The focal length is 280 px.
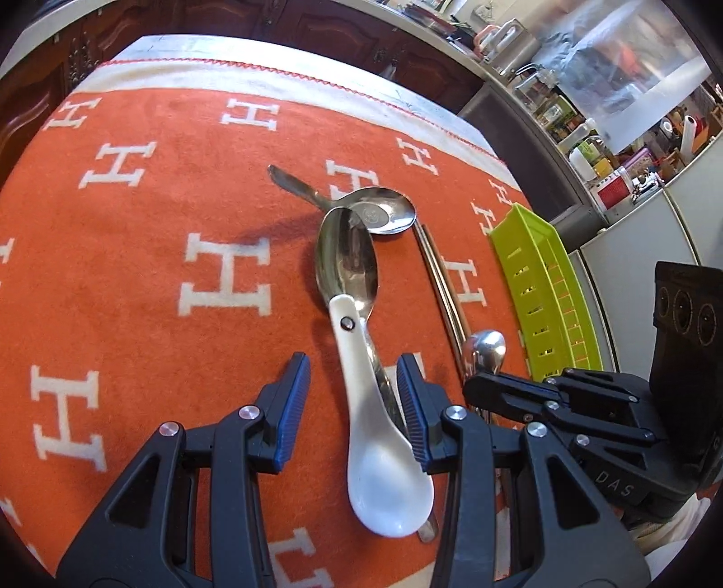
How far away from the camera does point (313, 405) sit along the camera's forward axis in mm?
122

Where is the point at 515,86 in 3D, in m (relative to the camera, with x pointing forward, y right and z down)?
(0.749, 0.642, -0.783)

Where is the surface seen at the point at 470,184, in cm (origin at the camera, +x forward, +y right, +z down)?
(31.0, 14.5, -12.5)

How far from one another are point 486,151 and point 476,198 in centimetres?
22.1

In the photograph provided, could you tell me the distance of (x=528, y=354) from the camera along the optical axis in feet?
0.722

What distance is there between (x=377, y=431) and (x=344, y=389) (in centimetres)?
2.7

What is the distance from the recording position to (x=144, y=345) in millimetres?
96

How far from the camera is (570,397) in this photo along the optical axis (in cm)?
11.4

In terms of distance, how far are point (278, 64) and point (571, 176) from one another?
746 mm

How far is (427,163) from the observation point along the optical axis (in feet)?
0.906

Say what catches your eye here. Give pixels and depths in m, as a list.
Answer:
- white spoon (375, 434): 0.119 m

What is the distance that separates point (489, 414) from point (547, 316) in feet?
0.355

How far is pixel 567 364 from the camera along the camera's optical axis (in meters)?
0.177

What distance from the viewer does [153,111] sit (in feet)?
0.472

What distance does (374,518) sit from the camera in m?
0.095

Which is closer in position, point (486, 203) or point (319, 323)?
point (319, 323)

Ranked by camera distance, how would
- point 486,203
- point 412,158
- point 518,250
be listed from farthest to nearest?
point 486,203, point 412,158, point 518,250

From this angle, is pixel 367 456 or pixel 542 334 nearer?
pixel 367 456
